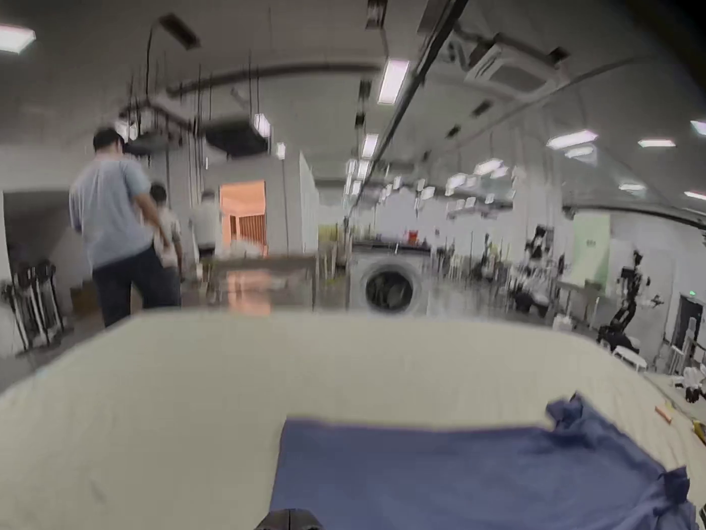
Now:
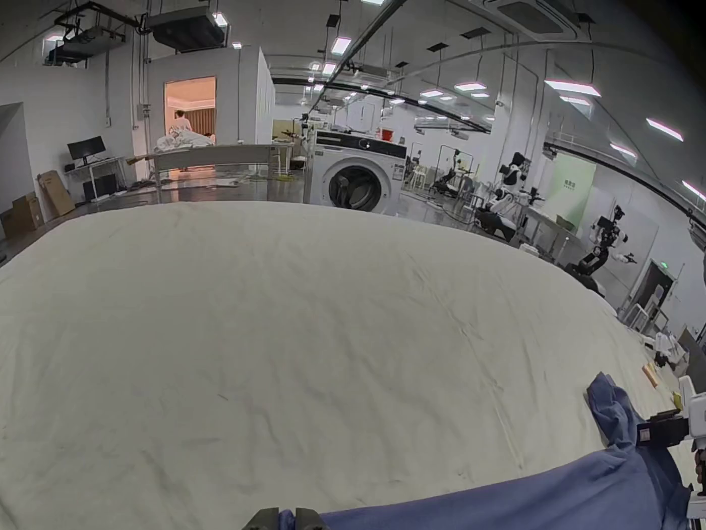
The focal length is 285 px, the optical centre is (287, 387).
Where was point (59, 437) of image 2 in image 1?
[150, 466]
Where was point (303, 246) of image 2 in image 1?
[333, 350]
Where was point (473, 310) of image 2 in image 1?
[469, 390]
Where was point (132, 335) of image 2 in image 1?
[205, 411]
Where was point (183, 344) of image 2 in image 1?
[241, 419]
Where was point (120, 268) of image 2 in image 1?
[193, 362]
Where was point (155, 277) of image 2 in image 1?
[221, 372]
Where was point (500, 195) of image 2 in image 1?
[529, 272]
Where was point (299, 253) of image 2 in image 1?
[330, 357]
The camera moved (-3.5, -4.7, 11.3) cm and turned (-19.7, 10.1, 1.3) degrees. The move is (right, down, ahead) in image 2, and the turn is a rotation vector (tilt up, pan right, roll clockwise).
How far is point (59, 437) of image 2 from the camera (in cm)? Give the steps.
Match in image 1: (150, 466)
Lens distortion: too large to triangulate
Depth ≈ 18.3 cm
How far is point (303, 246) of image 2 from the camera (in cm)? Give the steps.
Match in image 1: (333, 350)
Lens distortion: too large to triangulate
Depth ≈ 44.8 cm
